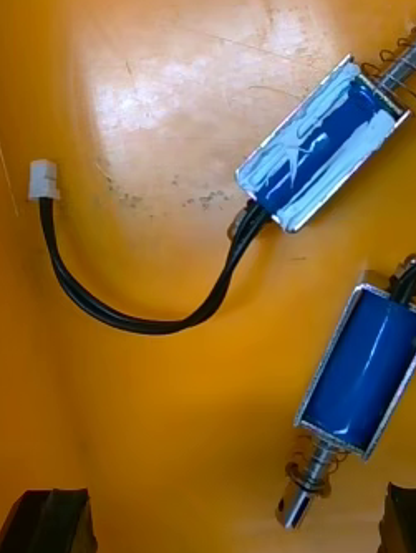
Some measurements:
The surface at (158,447) and the surface at (198,136) sit about 68mm from each other.
The surface at (229,532) and the surface at (67,146) sit about 90mm from each other.
The surface at (373,25) and the surface at (401,100) sit about 15mm from each other.
The range from the camera to the surface at (373,25) is 116mm.
Of the surface at (401,100) and the surface at (67,146), the camera is farther from the surface at (67,146).
From where the picture was taken, the surface at (158,447) is about 147mm away.
The range from the camera to the surface at (282,254) is 131mm.
Looking through the camera, the surface at (198,136) is about 130mm away.
